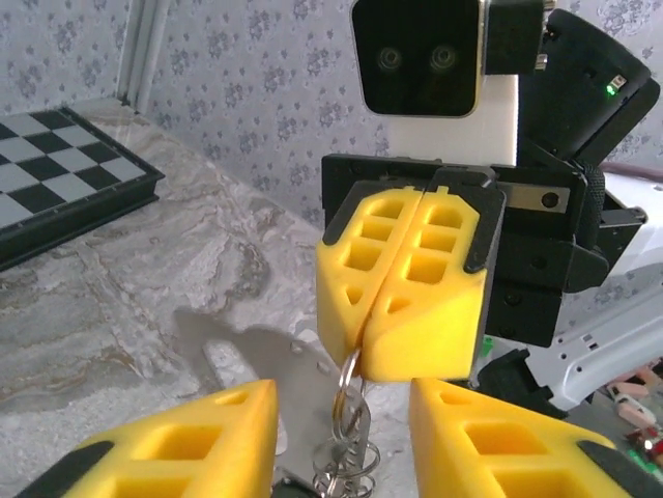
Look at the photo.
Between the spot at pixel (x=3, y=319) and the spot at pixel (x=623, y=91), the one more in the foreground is the spot at pixel (x=623, y=91).
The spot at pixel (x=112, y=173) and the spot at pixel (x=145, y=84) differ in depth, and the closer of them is the spot at pixel (x=112, y=173).
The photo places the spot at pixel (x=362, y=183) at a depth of 14.8 centimeters.
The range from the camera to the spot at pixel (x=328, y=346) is 11.7 centimeters.
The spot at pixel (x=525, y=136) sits 20.2 centimeters from the camera.
